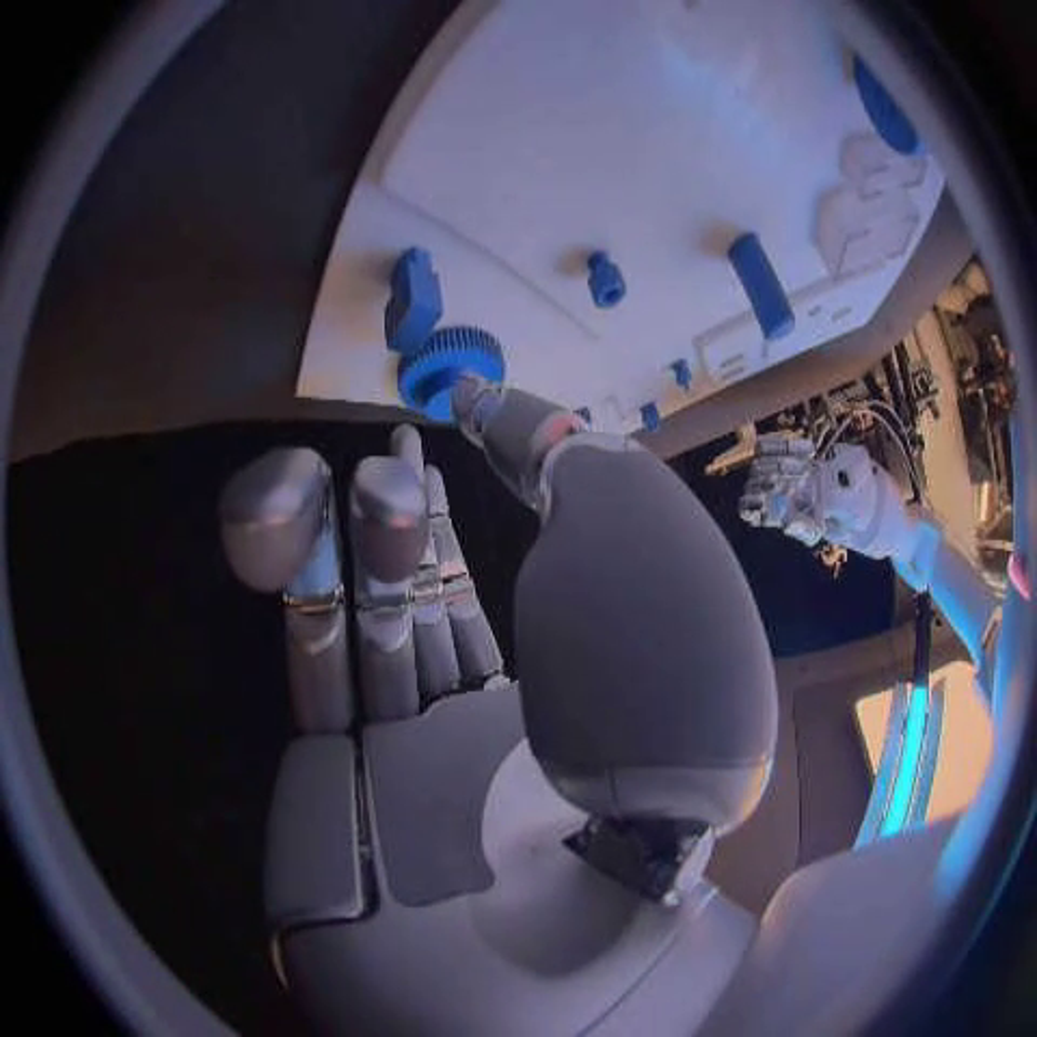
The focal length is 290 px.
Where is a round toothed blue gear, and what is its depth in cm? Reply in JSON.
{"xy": [426, 379], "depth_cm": 13.5}
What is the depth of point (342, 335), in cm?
10.6
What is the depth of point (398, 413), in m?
0.186
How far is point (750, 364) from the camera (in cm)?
21.6
